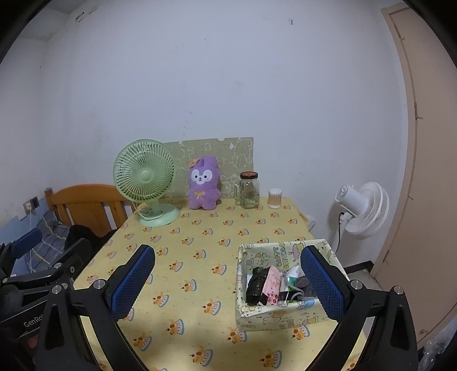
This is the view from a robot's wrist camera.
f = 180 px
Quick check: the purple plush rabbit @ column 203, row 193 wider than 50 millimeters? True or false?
True
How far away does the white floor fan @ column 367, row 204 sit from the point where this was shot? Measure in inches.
About 23.8 inches
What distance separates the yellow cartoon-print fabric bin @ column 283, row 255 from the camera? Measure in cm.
About 34.6 centimeters
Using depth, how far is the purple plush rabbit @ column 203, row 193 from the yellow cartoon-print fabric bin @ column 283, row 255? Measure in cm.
About 43.4 centimeters
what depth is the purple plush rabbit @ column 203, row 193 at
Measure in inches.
About 27.5 inches
